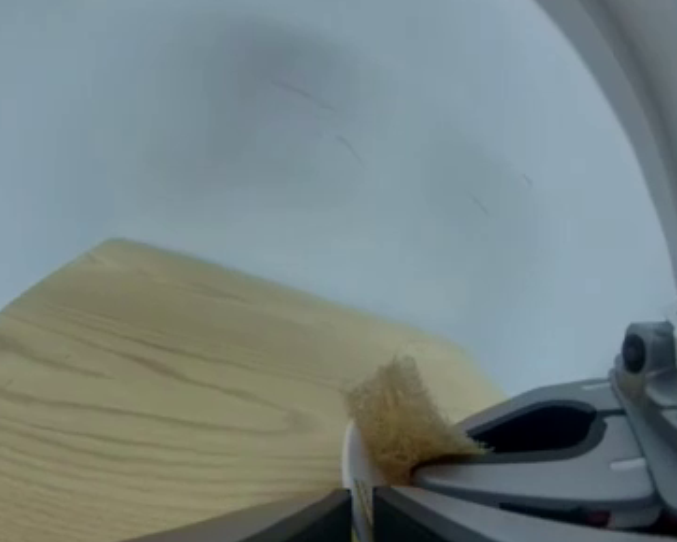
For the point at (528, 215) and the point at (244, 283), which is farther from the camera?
point at (528, 215)
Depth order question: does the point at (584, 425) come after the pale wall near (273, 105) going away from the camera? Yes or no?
No.
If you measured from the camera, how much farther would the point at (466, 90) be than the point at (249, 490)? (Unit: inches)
9.1
